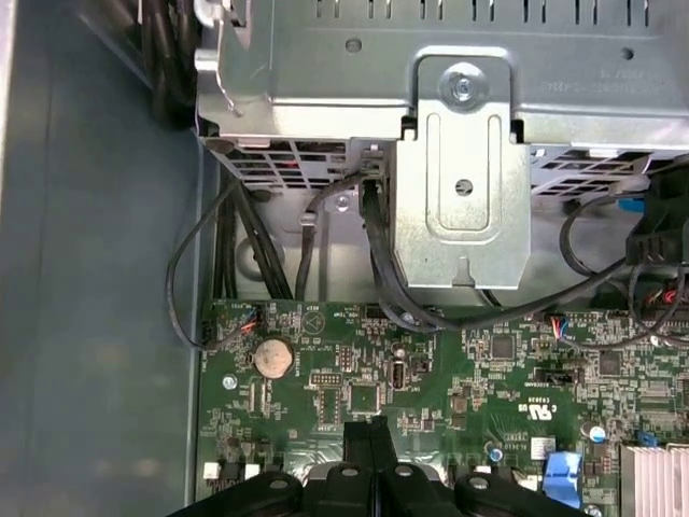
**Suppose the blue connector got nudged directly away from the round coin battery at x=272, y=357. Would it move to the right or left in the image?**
right

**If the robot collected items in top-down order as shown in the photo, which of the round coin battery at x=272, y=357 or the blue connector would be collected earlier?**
the round coin battery

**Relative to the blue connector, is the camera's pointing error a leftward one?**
yes

